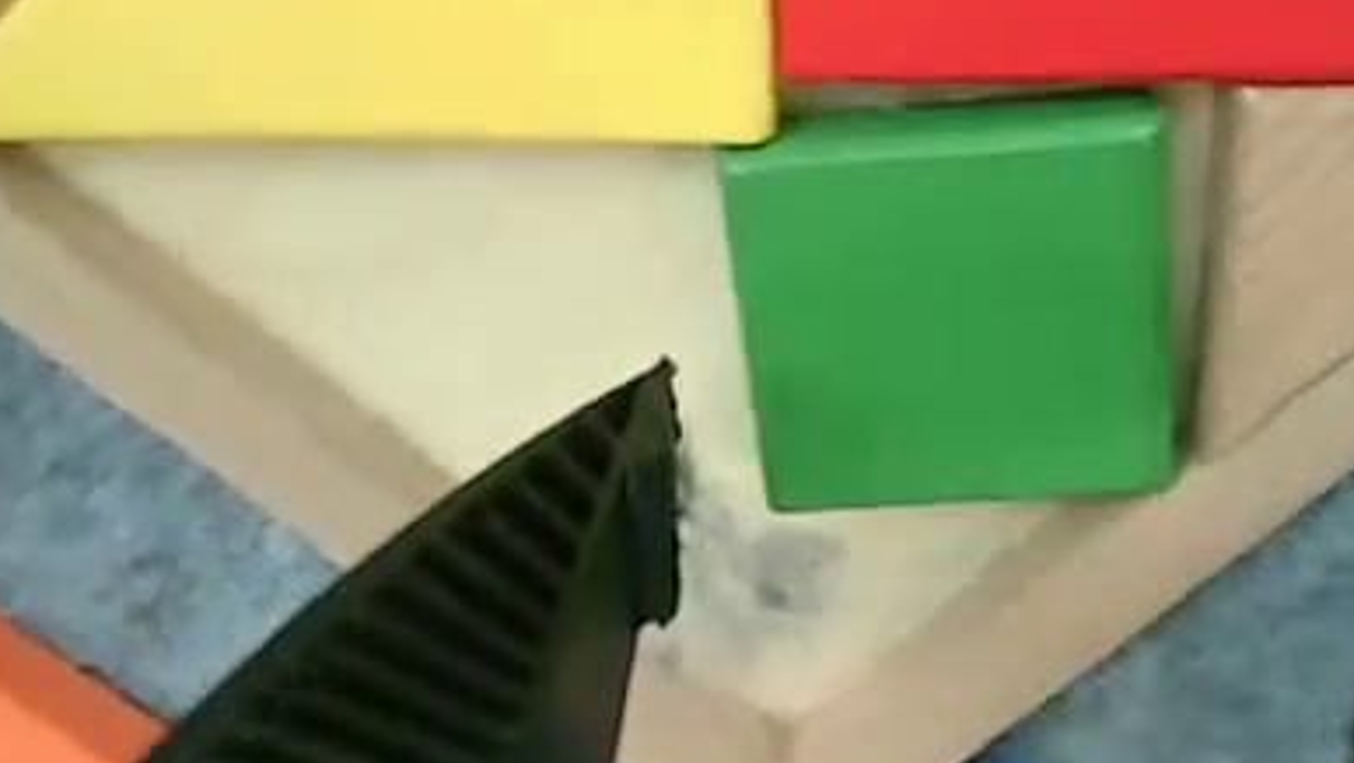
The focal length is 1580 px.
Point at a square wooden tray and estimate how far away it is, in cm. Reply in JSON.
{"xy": [341, 323], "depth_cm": 13.6}
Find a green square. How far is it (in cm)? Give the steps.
Position in the image: (949, 264)
Opposite edges: (742, 318), (1165, 289)
Size in pixels = sqrt((1165 - 742)^2 + (318 - 289)^2) = 424 px
Real size ≈ 3.4 cm
Depth = focal length * real size / size in pixels = 1580 * 3.4 / 424 = 12.7 cm
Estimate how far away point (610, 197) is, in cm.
13.0
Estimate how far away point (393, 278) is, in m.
0.134
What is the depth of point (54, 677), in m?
0.154
